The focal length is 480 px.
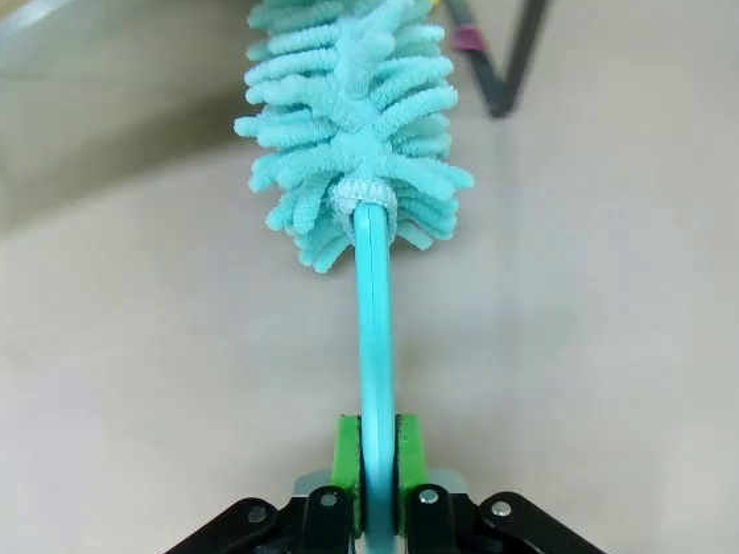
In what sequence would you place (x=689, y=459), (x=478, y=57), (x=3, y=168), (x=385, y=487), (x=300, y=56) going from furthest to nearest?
(x=3, y=168) → (x=478, y=57) → (x=689, y=459) → (x=300, y=56) → (x=385, y=487)

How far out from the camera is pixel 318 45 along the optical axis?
0.15 meters

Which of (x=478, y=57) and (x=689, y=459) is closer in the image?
(x=689, y=459)

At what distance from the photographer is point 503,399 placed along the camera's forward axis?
0.656ft

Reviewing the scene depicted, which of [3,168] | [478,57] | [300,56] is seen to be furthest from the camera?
[3,168]

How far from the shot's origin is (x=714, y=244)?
19.0 cm

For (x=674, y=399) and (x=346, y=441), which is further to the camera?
(x=674, y=399)

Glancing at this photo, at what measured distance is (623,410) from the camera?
189 millimetres

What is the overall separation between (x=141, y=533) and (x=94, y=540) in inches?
1.63

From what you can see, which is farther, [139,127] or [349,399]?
[139,127]

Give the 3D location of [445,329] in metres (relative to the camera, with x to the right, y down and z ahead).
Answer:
(0.033, 0.023, 0.209)

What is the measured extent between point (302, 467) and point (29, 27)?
1.339ft

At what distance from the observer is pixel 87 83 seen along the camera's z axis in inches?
10.77

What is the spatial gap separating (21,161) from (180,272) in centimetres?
17.5

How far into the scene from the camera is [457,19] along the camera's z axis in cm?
23.1

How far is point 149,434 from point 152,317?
0.06 meters

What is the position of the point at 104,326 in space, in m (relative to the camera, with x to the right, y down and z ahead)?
(-0.148, 0.026, 0.242)

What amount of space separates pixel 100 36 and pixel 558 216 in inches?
12.68

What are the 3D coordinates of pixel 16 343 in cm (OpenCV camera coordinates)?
(-23.2, 4.1, 25.5)

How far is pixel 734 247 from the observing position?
188mm

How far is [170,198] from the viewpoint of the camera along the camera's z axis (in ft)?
0.81

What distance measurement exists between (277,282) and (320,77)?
0.11 m

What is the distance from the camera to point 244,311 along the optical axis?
0.23m
